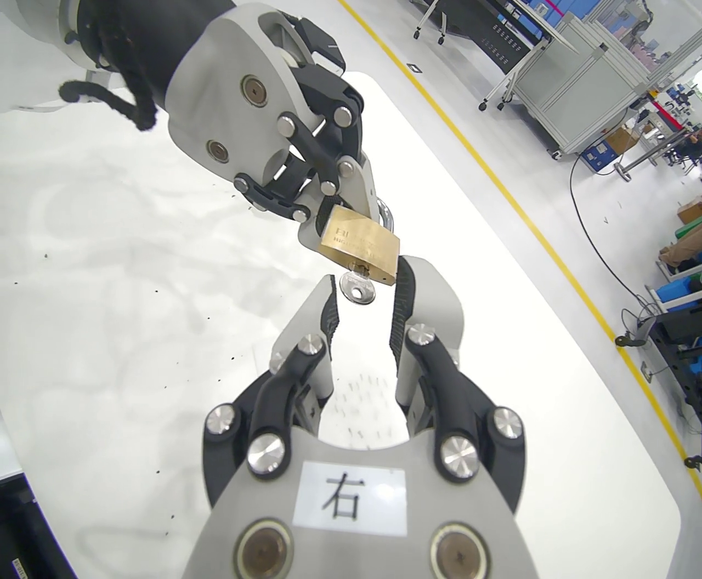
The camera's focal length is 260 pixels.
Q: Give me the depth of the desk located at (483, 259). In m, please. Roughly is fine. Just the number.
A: 0.41
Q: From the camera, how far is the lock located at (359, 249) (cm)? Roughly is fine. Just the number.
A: 14
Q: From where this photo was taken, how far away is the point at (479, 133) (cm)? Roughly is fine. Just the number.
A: 215
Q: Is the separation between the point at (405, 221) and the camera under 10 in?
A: No
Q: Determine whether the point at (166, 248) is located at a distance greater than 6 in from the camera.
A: Yes
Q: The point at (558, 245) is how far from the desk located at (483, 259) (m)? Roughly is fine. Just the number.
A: 1.94
